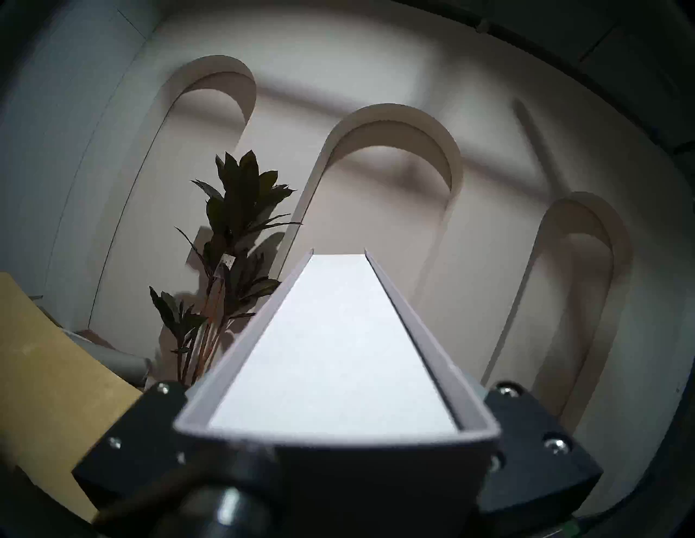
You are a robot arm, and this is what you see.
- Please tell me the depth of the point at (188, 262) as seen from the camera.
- 1.47 m
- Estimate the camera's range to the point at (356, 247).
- 1.61 m
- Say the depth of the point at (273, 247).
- 1.44 m
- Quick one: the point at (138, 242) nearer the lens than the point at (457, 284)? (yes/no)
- No
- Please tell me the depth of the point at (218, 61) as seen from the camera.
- 1.59 m
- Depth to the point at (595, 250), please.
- 1.51 m
